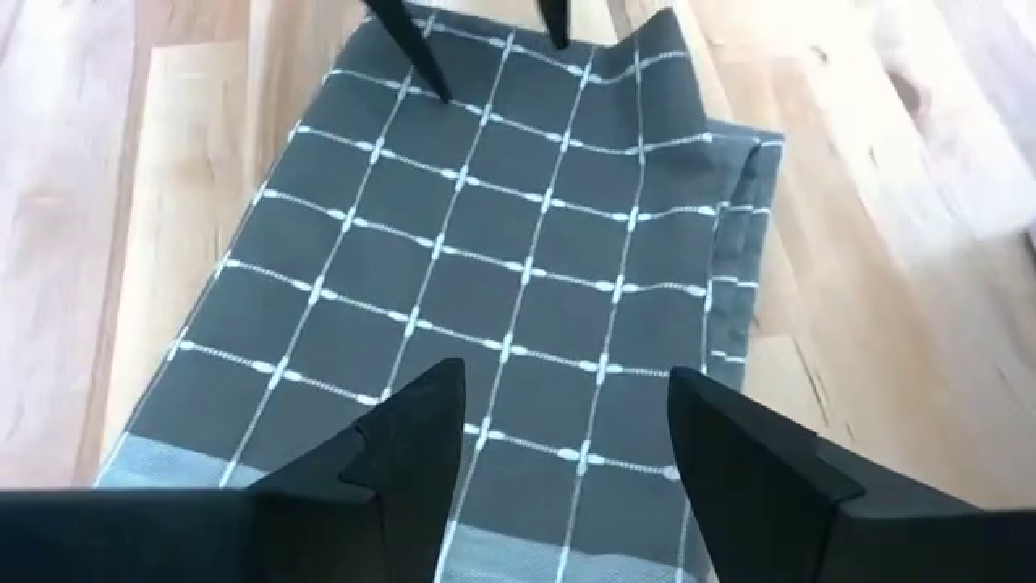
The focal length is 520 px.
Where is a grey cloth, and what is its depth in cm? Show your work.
Position in the image: (515, 229)
Opposite edges: (237, 238), (748, 329)
Span in pixels = √((748 − 237)² + (329 − 238)²) = 519 px
Real span ≈ 19.8 cm
Depth = focal length × real span ÷ span in pixels = 520 × 19.8 ÷ 519 = 19.8 cm
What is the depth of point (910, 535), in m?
0.049
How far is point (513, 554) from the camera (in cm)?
16.3
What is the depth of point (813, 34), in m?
0.255
